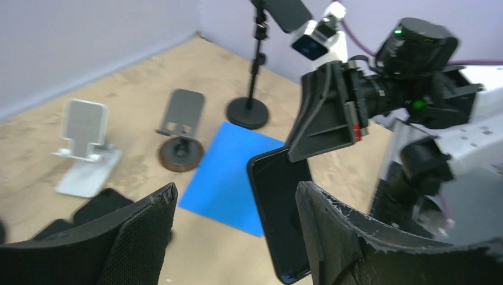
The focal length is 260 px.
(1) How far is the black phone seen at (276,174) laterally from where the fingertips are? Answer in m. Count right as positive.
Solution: 0.031
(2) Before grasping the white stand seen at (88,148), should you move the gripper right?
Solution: Nope
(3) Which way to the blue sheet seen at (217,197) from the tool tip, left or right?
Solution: left
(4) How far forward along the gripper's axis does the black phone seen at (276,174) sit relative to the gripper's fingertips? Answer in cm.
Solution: 8.4
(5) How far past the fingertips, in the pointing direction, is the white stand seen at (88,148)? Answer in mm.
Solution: 193
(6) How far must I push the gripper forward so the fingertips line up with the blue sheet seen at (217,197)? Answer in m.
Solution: 0.165
